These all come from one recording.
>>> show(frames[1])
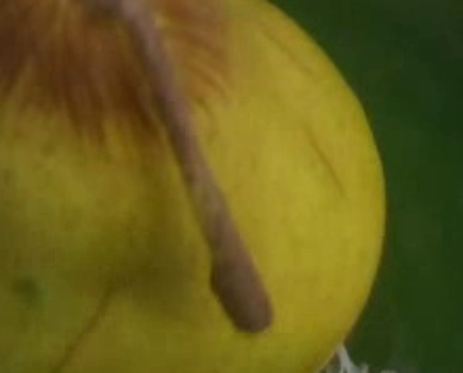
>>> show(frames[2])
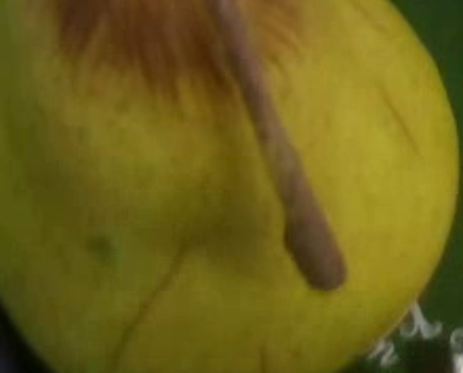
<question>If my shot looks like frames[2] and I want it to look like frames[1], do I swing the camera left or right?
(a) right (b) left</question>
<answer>a</answer>
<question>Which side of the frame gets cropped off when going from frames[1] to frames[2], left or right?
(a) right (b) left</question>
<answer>a</answer>
